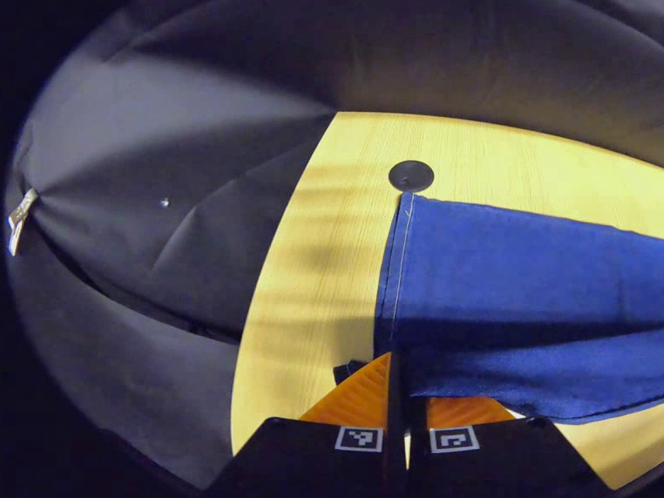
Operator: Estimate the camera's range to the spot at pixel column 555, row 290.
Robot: About 20 centimetres.
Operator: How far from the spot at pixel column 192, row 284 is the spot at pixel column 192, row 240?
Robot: About 9 centimetres.
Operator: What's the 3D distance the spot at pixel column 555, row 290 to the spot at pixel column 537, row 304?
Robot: About 3 centimetres.
